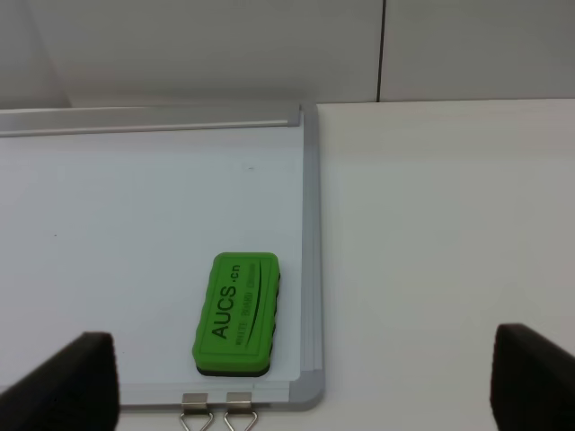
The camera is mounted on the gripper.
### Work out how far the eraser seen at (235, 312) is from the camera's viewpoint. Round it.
0.42 m.

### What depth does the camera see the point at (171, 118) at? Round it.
Roughly 0.64 m.

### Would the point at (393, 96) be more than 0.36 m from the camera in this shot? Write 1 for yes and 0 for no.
1

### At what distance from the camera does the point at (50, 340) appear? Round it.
I'd estimate 0.45 m.

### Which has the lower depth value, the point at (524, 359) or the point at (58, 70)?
Should be the point at (524, 359).

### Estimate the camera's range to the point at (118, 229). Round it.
Somewhere near 0.53 m.

